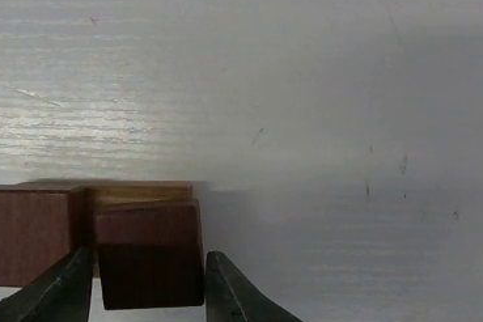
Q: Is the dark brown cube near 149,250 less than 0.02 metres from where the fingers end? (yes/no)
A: yes
